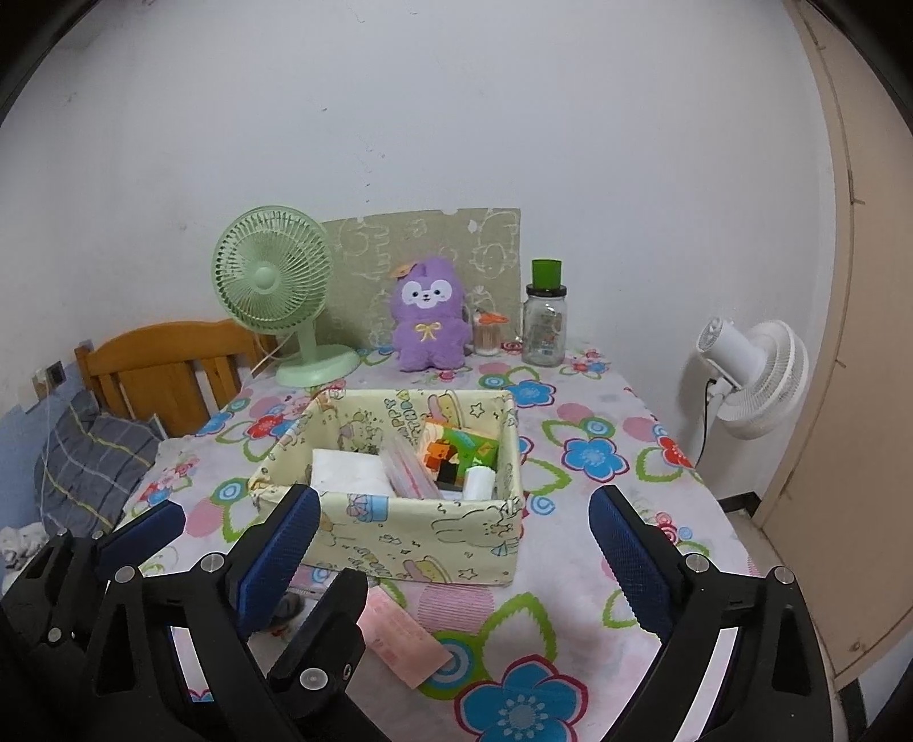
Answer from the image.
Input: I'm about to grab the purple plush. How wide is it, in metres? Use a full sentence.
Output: The physical width of the purple plush comes out to 0.130m.
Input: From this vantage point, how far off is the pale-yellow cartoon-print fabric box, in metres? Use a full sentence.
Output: The depth of the pale-yellow cartoon-print fabric box is 0.228m.
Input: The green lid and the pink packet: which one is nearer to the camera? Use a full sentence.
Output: The green lid and the pink packet differ in depth, and the closer of them is the pink packet.
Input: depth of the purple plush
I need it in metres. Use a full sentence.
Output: The camera is separated from the purple plush by 0.616m.
